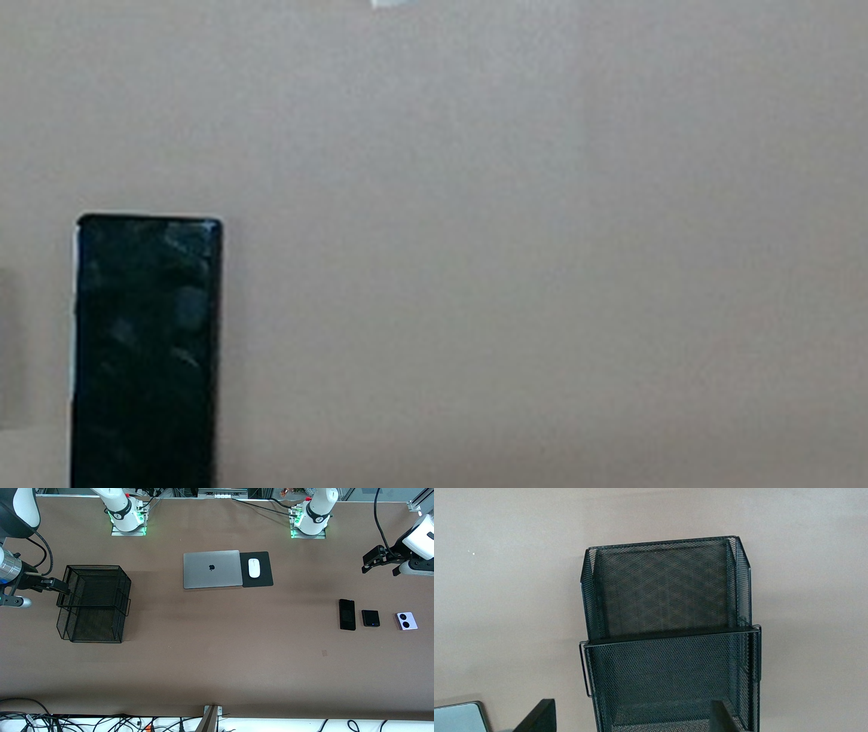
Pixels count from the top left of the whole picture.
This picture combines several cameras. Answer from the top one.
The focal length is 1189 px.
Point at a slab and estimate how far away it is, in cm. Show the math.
Pixel: (147, 368)
Edge pixels: (76, 368), (219, 373)
Apparent span = sqrt((219 - 76)^2 + (373 - 368)^2) = 143 px
True span: about 7.3 cm
Depth = focal length * true span / apparent span = 1189 * 7.3 / 143 = 60.7 cm
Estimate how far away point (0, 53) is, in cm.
59.0
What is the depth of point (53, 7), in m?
0.588
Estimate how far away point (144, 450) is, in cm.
60.0
